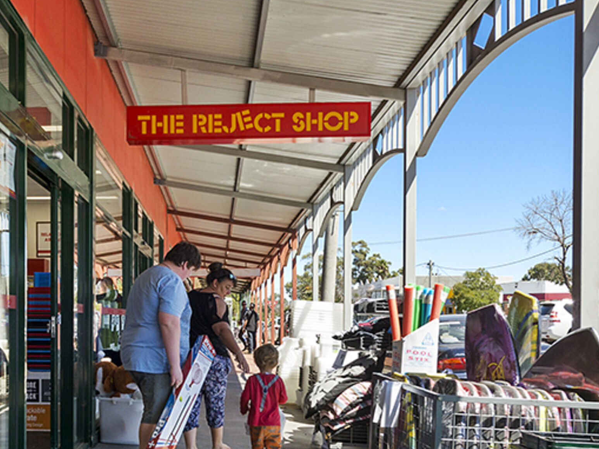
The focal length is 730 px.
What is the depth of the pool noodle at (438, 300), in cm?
551.6
